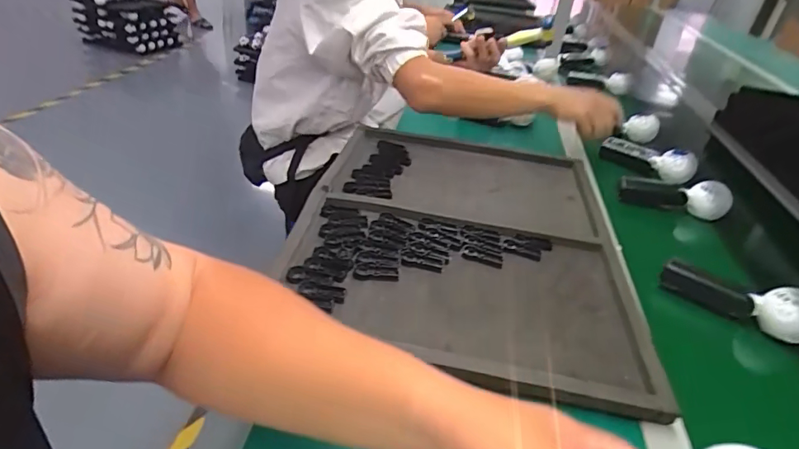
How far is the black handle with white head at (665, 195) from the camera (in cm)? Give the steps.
Endpoints: (618, 195), (733, 201)
Physical span: about 19.9 cm
Span in the image = sqrt((733 - 618)^2 + (201 - 195)^2) = 115 px
Focal length: about 490 px
Distance from the camera = focal length * physical span / span in the image = 490 * 19.9 / 115 = 84.8 cm
